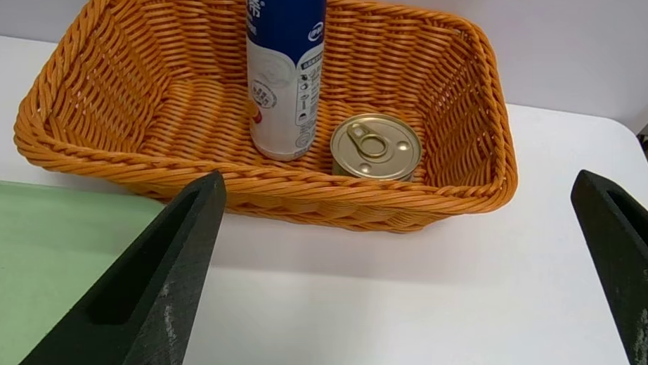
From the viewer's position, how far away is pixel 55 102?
289mm

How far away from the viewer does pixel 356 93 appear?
414 millimetres

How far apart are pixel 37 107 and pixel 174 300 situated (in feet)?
0.793

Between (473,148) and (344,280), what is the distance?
13.2cm

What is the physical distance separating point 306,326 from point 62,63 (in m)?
0.227

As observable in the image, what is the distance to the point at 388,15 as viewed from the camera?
0.374 metres

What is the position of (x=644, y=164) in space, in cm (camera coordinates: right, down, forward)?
(31.3, -1.8, 42.5)

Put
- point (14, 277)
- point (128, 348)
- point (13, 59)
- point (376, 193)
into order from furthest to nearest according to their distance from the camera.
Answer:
point (13, 59) > point (14, 277) > point (376, 193) > point (128, 348)

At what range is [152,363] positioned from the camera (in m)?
0.081

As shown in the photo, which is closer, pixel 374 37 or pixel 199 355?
pixel 199 355

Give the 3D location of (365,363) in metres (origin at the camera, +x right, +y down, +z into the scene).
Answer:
(0.027, 0.118, 0.290)

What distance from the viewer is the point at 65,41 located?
1.020ft

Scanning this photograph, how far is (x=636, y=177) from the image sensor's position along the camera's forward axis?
16.36 inches

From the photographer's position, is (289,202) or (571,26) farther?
(571,26)

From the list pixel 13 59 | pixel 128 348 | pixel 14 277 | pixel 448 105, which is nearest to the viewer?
pixel 128 348

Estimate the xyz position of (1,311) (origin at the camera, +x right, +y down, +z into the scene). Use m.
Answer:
(-0.199, 0.080, 0.292)

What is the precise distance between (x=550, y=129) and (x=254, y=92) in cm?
30.3

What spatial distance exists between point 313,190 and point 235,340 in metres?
0.114

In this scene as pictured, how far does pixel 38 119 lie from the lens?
0.895ft

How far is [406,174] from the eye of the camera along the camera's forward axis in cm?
32.2

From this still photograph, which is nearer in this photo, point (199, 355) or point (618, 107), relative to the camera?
point (199, 355)

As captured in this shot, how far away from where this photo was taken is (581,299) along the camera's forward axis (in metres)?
0.334

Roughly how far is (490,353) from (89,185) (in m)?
0.319
